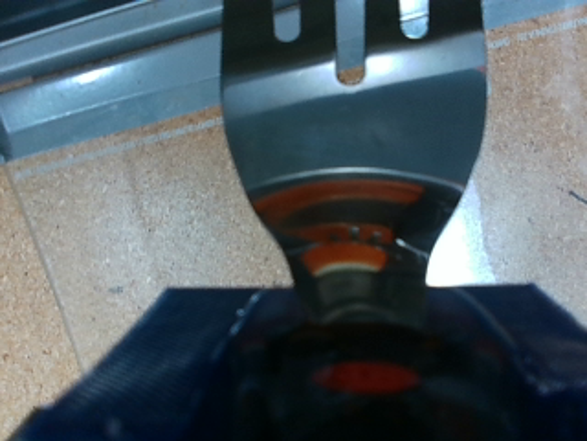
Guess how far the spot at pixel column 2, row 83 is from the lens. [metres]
I'd estimate 0.183 m.
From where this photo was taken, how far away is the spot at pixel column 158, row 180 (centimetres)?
Approximately 26.3 cm.
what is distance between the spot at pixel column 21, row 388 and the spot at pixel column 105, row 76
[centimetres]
I get 17.4 cm.
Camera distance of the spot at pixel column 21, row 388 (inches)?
The depth is 10.9 in.
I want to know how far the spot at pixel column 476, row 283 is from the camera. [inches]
Roughly 10.3 in from the viewpoint.
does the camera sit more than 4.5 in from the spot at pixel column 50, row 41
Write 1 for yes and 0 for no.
1
